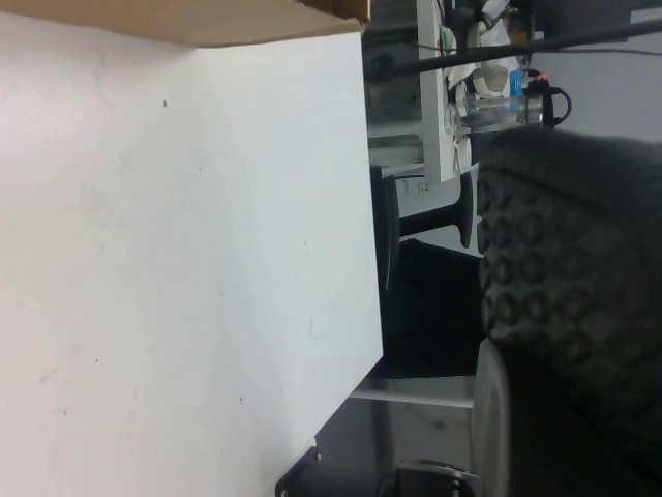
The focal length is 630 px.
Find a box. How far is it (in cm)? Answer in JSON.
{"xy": [193, 23], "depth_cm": 35.0}
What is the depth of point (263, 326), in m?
0.532
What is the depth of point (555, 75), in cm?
261.2
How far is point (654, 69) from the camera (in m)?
2.475
